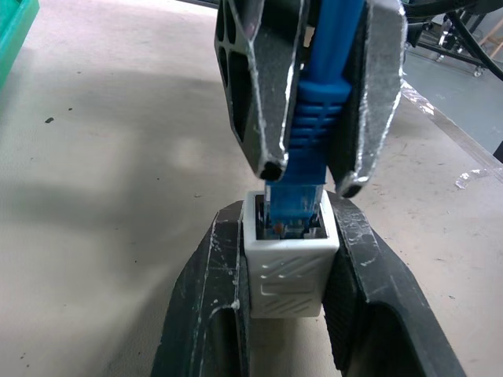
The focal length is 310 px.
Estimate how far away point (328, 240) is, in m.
0.07
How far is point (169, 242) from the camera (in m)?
0.10
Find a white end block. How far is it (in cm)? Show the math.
Location: (288, 270)
Edge pixels: (245, 255), (334, 254)
Size in the image = sqrt((334 - 245)^2 + (255 - 254)^2) = 89 px
True size ≈ 2.0 cm
Depth = focal length * true size / size in the image = 310 * 2.0 / 89 = 7.0 cm
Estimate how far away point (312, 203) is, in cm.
6.8
